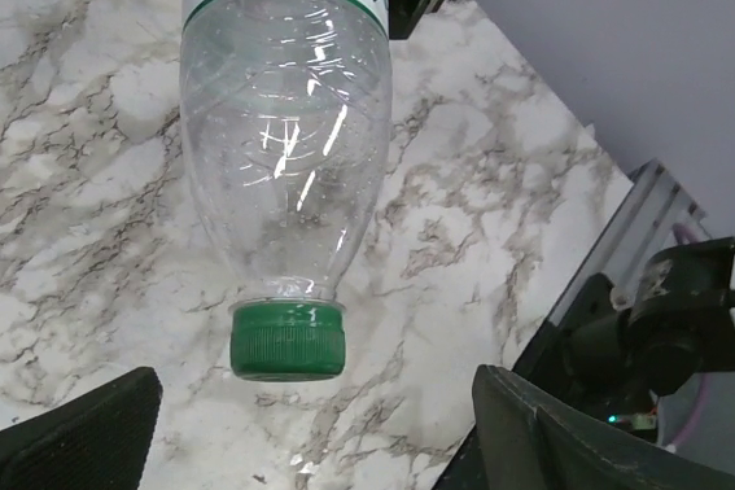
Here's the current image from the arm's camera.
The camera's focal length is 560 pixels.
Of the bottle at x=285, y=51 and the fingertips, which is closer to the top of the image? the bottle at x=285, y=51
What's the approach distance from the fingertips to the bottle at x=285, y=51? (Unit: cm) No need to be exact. 7
